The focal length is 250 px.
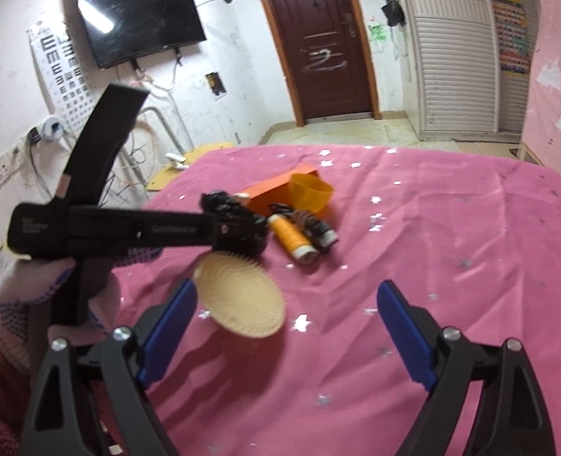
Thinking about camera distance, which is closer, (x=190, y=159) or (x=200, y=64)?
(x=190, y=159)

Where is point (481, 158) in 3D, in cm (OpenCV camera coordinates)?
(24.4, -8.2, 22.1)

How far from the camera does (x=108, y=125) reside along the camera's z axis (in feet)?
0.35

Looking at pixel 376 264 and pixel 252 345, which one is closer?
pixel 252 345

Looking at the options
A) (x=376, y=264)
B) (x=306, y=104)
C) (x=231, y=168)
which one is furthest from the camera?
(x=306, y=104)

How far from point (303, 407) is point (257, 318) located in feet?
0.20

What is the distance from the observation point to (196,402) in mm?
126

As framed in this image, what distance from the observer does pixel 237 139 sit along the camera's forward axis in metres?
1.96

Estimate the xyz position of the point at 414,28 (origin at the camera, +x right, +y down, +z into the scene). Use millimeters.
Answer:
(929, -1390, 1127)

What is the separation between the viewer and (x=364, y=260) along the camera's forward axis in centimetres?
17.8

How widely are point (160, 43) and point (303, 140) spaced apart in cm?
158.1

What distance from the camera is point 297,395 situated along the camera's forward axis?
120mm

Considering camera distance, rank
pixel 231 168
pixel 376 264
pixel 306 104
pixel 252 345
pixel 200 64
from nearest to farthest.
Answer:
1. pixel 252 345
2. pixel 376 264
3. pixel 231 168
4. pixel 200 64
5. pixel 306 104

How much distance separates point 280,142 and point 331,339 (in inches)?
95.40

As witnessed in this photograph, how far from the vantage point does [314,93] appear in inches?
91.00

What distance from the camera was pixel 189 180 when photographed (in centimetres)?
37.2

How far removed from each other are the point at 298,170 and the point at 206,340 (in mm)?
187

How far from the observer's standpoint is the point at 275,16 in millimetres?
1779

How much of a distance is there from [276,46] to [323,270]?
2.56 metres

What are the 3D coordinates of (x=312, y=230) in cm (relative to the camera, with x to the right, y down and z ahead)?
(2.5, 0.2, 19.7)

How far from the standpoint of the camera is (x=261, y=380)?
13.2cm

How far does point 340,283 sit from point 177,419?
0.491ft
